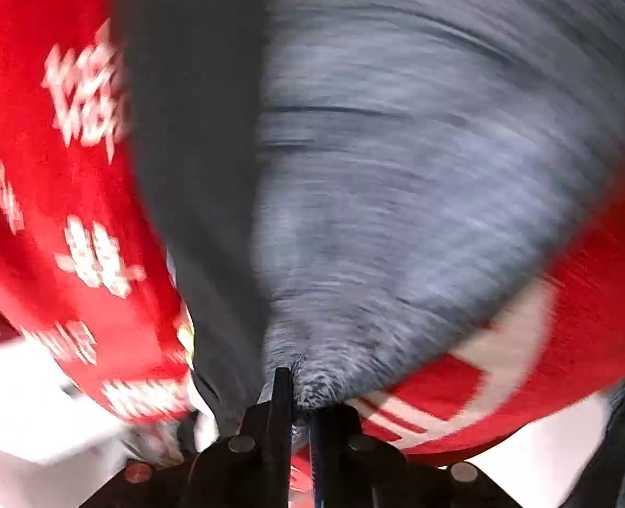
[request] Distance from camera to pixel <94, 214> minus distance to pixel <62, 101>: what is it, in centimeters?
[reply] 15.7
[request] distance camera pixel <63, 298>
(Unit: centimeters)
[reply] 67.1
[request] What's the camera's distance to pixel <125, 409>, in centimeters?
[reply] 121.0
[request] How far away does pixel <32, 154> sit from the point where this was shot, in centimeters?
[reply] 38.1
[request] How far into the scene is pixel <46, 167>, counting from the camera, in centimeters?
[reply] 40.6
[request] Quick one: depth of pixel <98, 217>, in centimeters?
[reply] 49.6
